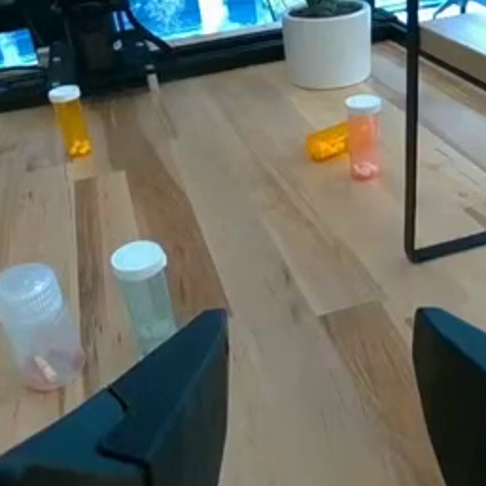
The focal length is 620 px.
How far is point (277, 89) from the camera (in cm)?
67.9
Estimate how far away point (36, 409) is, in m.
0.31
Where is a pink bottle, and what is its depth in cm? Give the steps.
Pixel: (364, 104)
Endpoints: (364, 95), (364, 178)
Size in the image = 178 - 95 = 83 px
Actual size ~ 6.6 cm
Depth = focal length * actual size / size in the image = 620 * 6.6 / 83 = 49.3 cm
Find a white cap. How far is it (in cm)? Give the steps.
Pixel: (137, 261)
Endpoints: (112, 260), (165, 260)
Size in the image = 165 - 112 = 53 px
Actual size ~ 2.7 cm
Depth = focal length * actual size / size in the image = 620 * 2.7 / 53 = 31.6 cm
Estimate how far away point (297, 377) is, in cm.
31.6
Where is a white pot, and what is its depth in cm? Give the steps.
Pixel: (326, 40)
Endpoints: (284, 44), (369, 44)
Size in the image = 369 - 284 = 85 px
Actual size ~ 9.1 cm
Depth = focal length * actual size / size in the image = 620 * 9.1 / 85 = 66.4 cm
